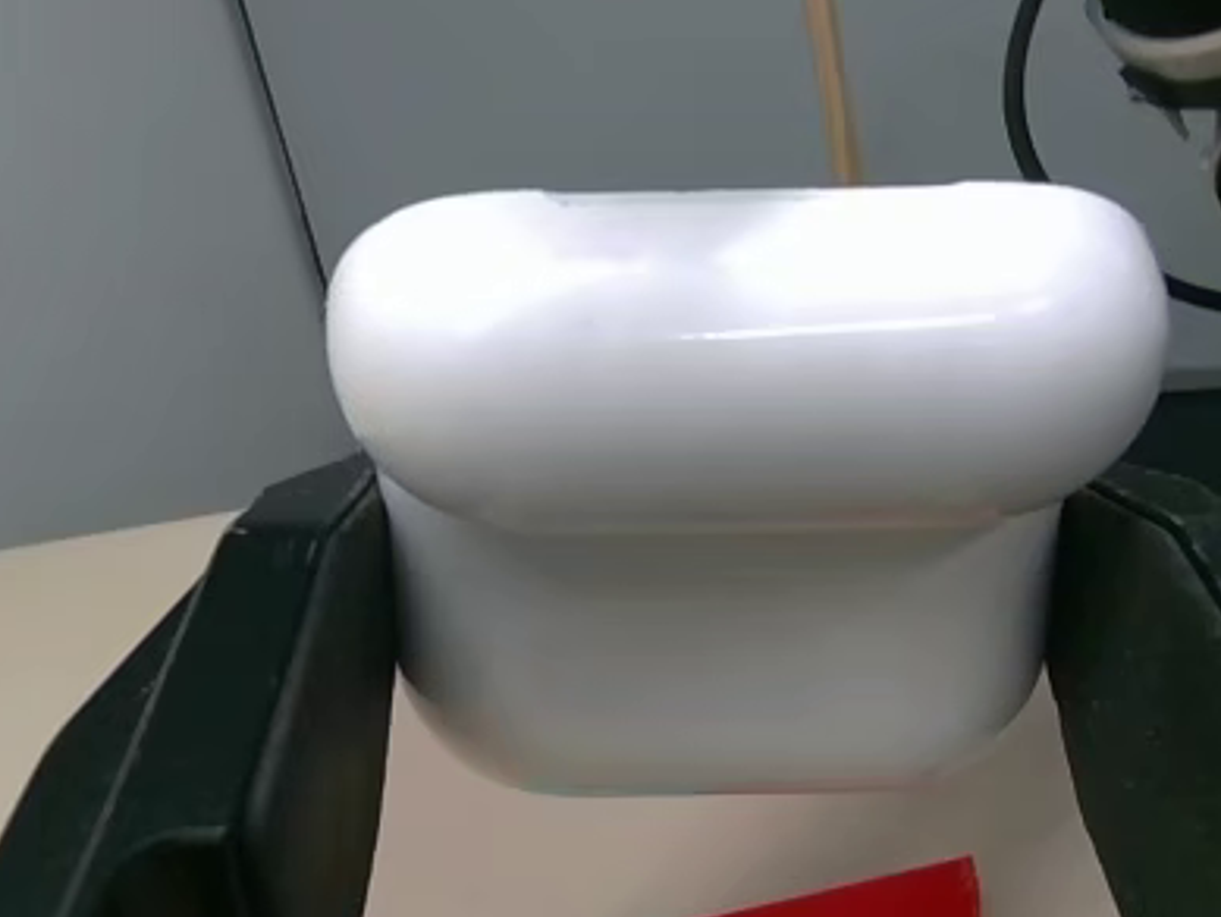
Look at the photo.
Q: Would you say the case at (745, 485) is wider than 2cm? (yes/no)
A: Yes.
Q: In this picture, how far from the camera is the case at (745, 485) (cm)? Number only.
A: 7.4
